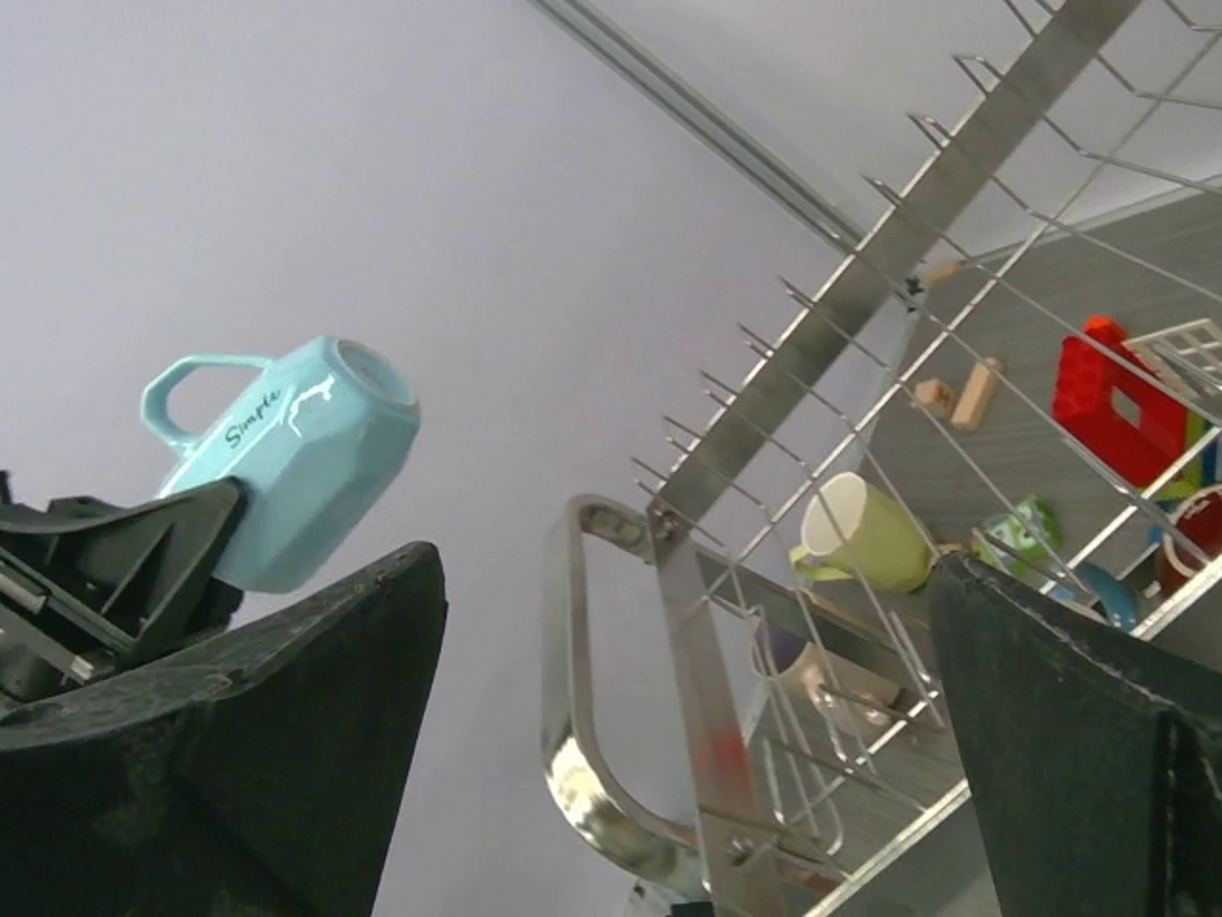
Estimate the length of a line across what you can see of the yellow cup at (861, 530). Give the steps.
Physical size ≈ 11.4 cm
Endpoints: (802, 521), (926, 541)
Size in the image = √((926 − 802)² + (541 − 521)²) = 126 px
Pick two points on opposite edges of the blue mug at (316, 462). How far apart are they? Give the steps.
Physical size ≈ 11.1 cm
Endpoints: (163, 484), (409, 449)
Size in the image = √((409 − 163)² + (484 − 449)²) = 248 px
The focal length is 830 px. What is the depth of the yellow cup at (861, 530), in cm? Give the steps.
Depth = focal length × physical size ÷ size in the image = 830 × 11.4 ÷ 126 = 75.1 cm
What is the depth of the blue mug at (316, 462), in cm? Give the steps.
Depth = focal length × physical size ÷ size in the image = 830 × 11.1 ÷ 248 = 37.1 cm
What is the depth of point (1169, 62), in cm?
66.6
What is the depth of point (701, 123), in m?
0.944
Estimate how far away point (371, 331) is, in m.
0.786
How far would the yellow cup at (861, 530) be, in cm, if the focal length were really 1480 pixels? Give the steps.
Depth = focal length × physical size ÷ size in the image = 1480 × 11.4 ÷ 126 = 133.9 cm
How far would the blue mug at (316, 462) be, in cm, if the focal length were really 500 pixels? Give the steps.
Depth = focal length × physical size ÷ size in the image = 500 × 11.1 ÷ 248 = 22.4 cm
